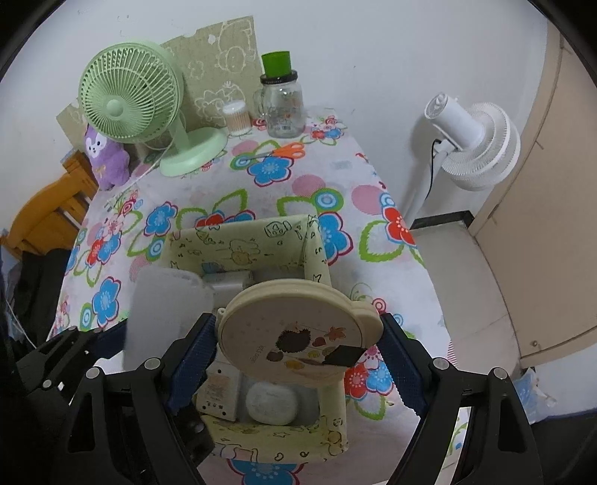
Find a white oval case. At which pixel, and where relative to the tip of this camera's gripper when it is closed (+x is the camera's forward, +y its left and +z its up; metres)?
[271,403], offset (0.058, 0.026, -0.106)

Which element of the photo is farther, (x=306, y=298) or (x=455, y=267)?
(x=455, y=267)

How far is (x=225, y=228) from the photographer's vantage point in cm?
20.8

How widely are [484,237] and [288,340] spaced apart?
1.394 metres

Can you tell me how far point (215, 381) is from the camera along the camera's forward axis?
0.653 feet

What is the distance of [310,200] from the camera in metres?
0.346

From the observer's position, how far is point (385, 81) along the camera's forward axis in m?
0.462

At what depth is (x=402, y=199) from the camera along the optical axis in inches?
35.41

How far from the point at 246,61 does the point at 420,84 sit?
0.489 meters

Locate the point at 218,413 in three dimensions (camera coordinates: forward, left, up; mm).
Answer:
(183, 79, -160)

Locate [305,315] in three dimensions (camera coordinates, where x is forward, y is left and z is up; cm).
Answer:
(9.6, -0.4, -2.6)

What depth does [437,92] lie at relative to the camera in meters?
0.477

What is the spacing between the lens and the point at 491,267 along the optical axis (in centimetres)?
97.0

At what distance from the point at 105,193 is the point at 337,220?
0.629 meters

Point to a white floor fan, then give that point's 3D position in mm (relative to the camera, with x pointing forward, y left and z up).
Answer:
(474, 146), at (418, -468, 288)

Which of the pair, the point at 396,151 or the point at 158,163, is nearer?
the point at 158,163

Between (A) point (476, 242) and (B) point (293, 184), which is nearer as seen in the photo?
(B) point (293, 184)

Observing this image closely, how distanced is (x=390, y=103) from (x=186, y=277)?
0.692 m

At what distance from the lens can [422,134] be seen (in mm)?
623
